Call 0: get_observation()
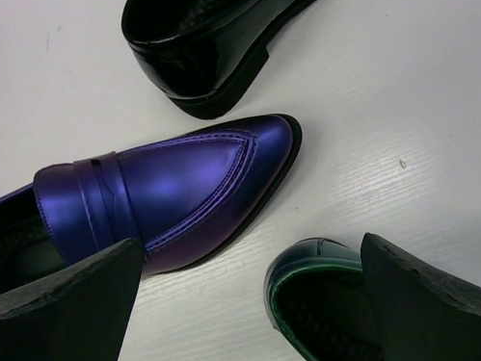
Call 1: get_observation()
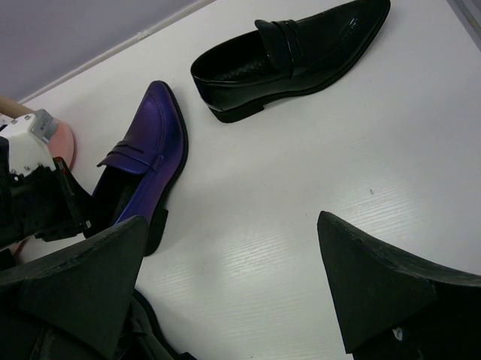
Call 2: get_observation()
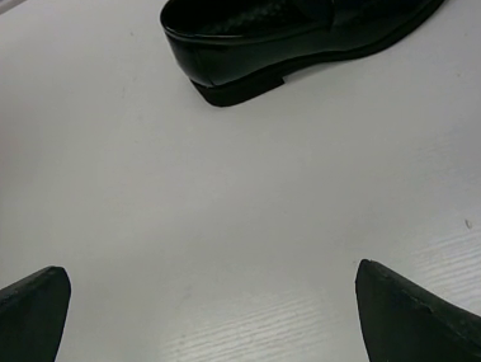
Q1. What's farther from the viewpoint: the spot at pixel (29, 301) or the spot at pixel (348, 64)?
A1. The spot at pixel (348, 64)

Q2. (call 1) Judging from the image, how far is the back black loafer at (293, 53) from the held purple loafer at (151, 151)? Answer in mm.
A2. 249 mm

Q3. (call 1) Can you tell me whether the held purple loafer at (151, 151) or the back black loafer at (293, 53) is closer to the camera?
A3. The back black loafer

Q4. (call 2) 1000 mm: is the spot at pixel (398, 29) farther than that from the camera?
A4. No

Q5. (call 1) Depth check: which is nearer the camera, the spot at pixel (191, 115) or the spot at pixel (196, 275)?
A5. The spot at pixel (196, 275)

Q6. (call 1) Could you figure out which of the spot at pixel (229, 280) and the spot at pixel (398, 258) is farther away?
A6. The spot at pixel (229, 280)

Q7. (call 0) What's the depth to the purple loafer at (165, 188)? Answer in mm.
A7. 276 mm

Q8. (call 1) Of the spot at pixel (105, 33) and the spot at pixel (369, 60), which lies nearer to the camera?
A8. The spot at pixel (369, 60)

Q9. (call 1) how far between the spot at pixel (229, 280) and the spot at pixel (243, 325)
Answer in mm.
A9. 63 mm

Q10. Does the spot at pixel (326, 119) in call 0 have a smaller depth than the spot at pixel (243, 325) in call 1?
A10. Yes

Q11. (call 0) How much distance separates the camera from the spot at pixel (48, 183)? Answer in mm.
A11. 264 mm

